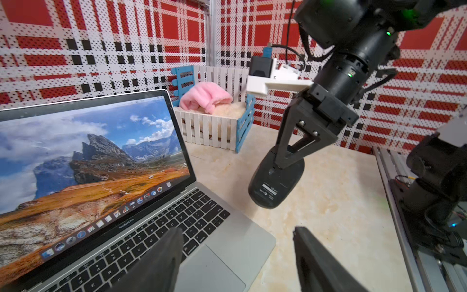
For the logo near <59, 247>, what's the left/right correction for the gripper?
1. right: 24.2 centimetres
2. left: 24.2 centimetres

2.

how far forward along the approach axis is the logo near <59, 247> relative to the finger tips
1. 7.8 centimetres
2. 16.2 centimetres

1.

